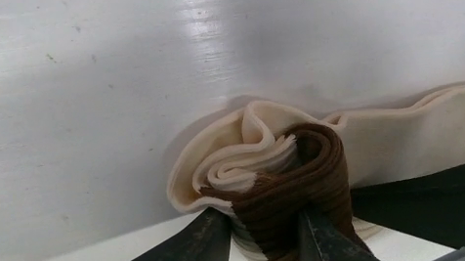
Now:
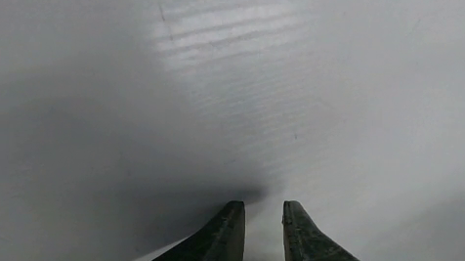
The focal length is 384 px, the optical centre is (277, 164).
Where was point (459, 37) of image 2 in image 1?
out of view
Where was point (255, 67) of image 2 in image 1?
out of view
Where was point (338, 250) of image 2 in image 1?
on the gripper
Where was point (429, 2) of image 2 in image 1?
out of view
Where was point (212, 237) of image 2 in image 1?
on the gripper
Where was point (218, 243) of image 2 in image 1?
on the gripper
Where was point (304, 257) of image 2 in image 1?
on the gripper
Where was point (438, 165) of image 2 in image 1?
out of view
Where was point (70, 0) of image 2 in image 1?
out of view
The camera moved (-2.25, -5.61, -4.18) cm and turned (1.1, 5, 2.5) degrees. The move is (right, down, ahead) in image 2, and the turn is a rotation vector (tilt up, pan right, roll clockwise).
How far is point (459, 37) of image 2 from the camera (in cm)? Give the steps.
Same point in image 1: out of view, so can't triangulate
Estimated depth ≈ 16.9 cm
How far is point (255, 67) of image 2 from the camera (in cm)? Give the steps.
Same point in image 1: out of view, so can't triangulate
Estimated depth ≈ 12.1 cm
